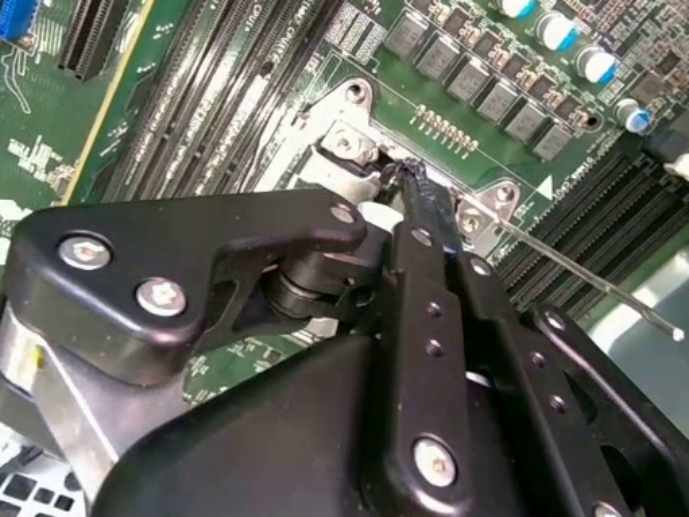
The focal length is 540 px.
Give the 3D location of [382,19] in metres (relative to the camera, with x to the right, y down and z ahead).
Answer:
(0.010, -0.064, 0.140)

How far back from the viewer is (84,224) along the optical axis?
0.079 m

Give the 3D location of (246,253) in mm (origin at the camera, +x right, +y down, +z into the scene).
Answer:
(-17, -1, 94)

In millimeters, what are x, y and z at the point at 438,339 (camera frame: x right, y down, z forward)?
(16, 13, 88)

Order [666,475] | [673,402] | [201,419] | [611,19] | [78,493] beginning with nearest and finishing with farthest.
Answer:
[201,419] < [666,475] < [611,19] < [673,402] < [78,493]

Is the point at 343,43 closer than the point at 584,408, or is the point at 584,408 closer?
the point at 584,408

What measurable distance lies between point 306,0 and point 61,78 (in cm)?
7.6

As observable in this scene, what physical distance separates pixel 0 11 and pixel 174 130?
50 mm

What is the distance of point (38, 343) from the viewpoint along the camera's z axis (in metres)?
0.074

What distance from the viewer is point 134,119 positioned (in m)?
0.153

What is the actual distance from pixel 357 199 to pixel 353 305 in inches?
2.05

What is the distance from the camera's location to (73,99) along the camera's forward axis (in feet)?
0.523

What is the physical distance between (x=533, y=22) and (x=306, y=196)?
8.0 cm

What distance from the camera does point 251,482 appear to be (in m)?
0.062

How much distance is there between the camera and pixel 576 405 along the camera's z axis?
0.087 metres

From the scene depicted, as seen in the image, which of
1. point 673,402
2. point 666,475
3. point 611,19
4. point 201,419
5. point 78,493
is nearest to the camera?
point 201,419

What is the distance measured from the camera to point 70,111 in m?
0.161

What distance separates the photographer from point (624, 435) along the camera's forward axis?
0.323ft

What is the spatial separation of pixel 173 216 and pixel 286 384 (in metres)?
0.034

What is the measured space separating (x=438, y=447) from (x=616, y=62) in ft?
0.410

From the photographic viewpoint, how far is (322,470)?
0.221 feet

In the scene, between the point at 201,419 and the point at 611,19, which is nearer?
the point at 201,419

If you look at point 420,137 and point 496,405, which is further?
point 420,137
